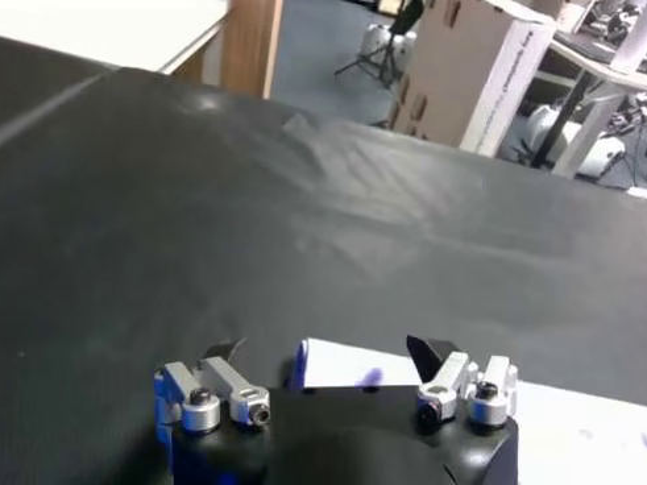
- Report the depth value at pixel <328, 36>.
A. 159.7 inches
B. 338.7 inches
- A. 159.7 inches
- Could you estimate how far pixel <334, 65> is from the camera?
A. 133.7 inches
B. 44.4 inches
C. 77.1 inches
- A. 133.7 inches
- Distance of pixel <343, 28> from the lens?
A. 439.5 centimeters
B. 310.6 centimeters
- A. 439.5 centimeters
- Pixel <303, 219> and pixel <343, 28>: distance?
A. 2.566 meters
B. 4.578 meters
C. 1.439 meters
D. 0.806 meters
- B. 4.578 meters
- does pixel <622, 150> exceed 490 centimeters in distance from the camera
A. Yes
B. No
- B. No
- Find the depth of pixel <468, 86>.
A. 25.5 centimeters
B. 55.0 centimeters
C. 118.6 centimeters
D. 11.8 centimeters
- C. 118.6 centimeters
